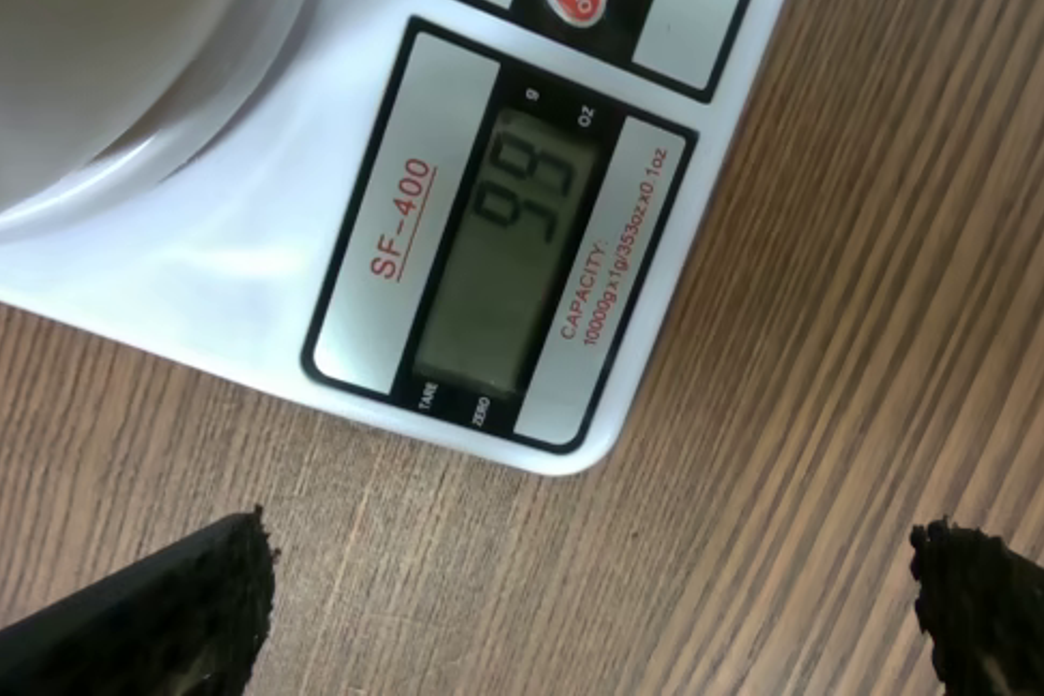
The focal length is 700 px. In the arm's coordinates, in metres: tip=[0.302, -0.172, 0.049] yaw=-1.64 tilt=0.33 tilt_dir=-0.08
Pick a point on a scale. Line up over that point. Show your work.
Scale: pixel (402, 256)
Where the gripper would land: (606, 452)
Gap right in the picture ~ -0.038 m
Gap up in the picture ~ 0.038 m
Picture right, in the arm's axes = (cos(yaw), sin(yaw)) = (cos(-1.64), sin(-1.64)) = (-0.069, -0.998)
Picture up, in the arm's axes = (-sin(yaw), cos(yaw)) = (0.998, -0.069)
Move = gap right * picture right + gap up * picture up = -0.038 * (-0.069, -0.998) + 0.038 * (0.998, -0.069) = (0.041, 0.035) m
Goal = tip + move = (0.302, -0.172) + (0.041, 0.035) = (0.343, -0.137) m
Distance to move = sqrt(0.041**2 + 0.035**2) = 0.054 m
Already lined up (within 0.02 m)? 0.054 >= 0.02, so no
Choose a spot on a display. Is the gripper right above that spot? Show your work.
Display: pixel (497, 280)
Where the gripper would land: (606, 452)
Gap right in the picture ~ -0.021 m
Gap up in the picture ~ 0.035 m
Picture right, in the arm's axes = (cos(yaw), sin(yaw)) = (cos(-1.64), sin(-1.64)) = (-0.069, -0.998)
Picture up, in the arm's axes = (-sin(yaw), cos(yaw)) = (0.998, -0.069)
Move = gap right * picture right + gap up * picture up = -0.021 * (-0.069, -0.998) + 0.035 * (0.998, -0.069) = (0.036, 0.019) m
Goal = tip + move = (0.302, -0.172) + (0.036, 0.019) = (0.338, -0.153) m
Distance to move = sqrt(0.036**2 + 0.019**2) = 0.041 m
Lined up (within 0.02 m)? 0.041 >= 0.02, so no
